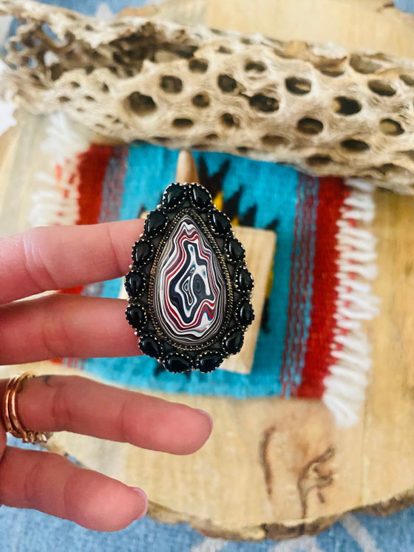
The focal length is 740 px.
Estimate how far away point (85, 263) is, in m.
0.24
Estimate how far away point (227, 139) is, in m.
0.29
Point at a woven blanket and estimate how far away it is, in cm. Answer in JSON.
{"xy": [295, 281], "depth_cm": 30.0}
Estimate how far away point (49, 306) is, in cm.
24.9
